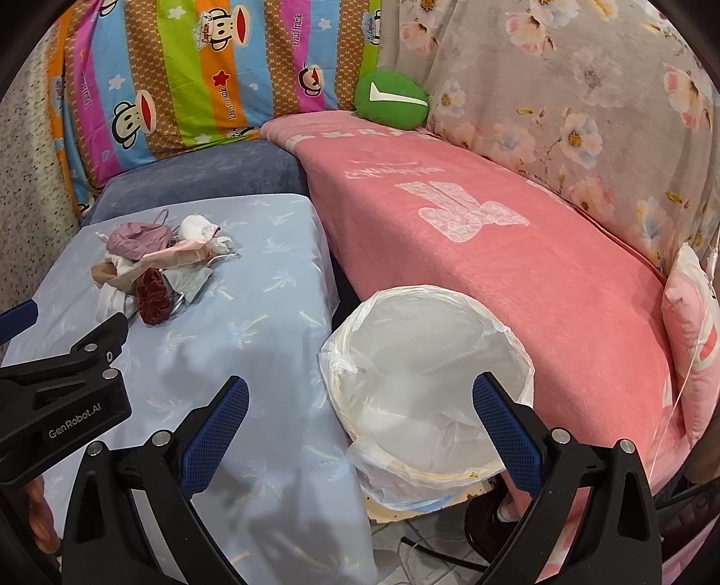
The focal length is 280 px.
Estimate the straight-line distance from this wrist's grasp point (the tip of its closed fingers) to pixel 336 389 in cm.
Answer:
13.6

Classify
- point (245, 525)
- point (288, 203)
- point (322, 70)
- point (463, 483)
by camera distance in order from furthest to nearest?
point (322, 70), point (288, 203), point (463, 483), point (245, 525)

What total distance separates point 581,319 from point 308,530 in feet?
1.46

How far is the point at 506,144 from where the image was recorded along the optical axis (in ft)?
2.65

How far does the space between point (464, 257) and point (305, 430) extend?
322 mm

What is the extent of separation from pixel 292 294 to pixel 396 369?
0.22 metres

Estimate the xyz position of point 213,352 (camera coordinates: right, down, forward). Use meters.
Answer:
(-0.168, 0.056, 0.280)

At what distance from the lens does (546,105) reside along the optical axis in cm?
57.7

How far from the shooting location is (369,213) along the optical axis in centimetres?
51.9

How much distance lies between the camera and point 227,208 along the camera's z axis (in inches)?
19.91

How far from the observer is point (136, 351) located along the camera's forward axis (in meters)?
0.26

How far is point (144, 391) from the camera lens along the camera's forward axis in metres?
0.23

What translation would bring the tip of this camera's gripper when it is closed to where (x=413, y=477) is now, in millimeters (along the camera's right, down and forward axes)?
(42, 111, 70)

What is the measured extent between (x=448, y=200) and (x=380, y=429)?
46.7 cm

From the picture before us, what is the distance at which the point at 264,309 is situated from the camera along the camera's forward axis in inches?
13.22

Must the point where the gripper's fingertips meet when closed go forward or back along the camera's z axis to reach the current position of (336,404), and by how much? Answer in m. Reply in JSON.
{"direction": "forward", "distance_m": 0.115}

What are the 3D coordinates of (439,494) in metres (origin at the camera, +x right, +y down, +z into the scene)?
(0.079, 0.196, 0.228)

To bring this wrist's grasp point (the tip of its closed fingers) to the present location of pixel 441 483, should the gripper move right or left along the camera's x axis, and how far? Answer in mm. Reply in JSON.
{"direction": "right", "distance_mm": 68}

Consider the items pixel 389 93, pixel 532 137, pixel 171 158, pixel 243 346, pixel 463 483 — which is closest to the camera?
pixel 463 483

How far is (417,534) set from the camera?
67.7 cm

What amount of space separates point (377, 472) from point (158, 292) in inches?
12.48

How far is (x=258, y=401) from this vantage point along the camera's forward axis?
25.1cm

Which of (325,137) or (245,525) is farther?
(325,137)

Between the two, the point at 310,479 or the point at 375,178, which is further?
the point at 375,178

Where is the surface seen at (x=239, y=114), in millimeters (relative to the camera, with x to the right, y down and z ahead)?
(-487, -748, 840)

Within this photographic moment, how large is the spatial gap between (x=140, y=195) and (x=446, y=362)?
0.87m
